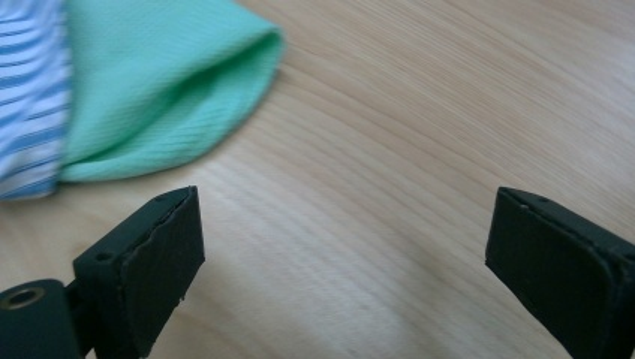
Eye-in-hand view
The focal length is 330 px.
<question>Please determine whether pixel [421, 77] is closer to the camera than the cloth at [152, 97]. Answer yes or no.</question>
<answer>No</answer>
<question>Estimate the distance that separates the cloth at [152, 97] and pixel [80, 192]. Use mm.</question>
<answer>They're about 45 mm apart.</answer>
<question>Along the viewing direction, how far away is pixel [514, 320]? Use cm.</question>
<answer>I'd estimate 11.3 cm.</answer>
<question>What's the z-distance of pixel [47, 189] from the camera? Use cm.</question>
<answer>It's roughly 11.7 cm from the lens.</answer>
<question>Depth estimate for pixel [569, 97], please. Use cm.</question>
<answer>16.3 cm, roughly.</answer>
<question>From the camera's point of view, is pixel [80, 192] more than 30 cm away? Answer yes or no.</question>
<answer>No</answer>
